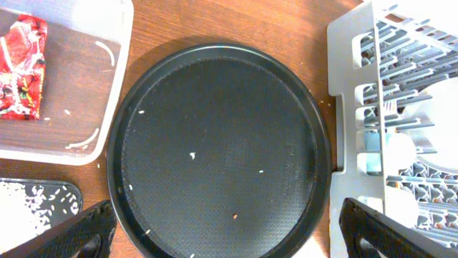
Robot, how far forward along the gripper's pointing direction is the red wrapper seen at (23, 65) from your fingertips (m)?
0.209 meters
need to line up on the red wrapper seen at (23, 65), how much each way
I need it in m.
left: 0.246 meters; up: 0.020 meters
